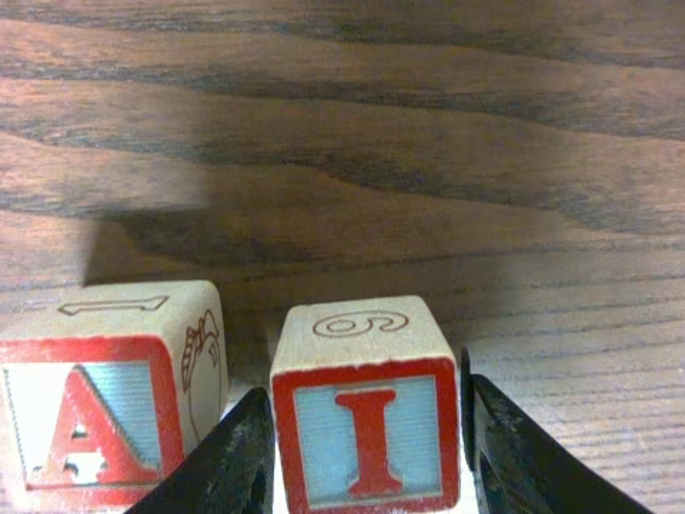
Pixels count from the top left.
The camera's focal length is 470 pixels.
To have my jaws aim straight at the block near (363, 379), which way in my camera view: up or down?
up
